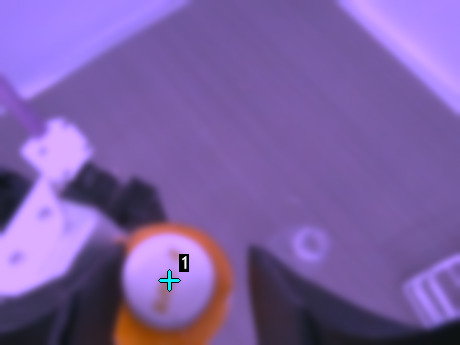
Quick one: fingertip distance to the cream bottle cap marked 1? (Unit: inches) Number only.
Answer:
0.6
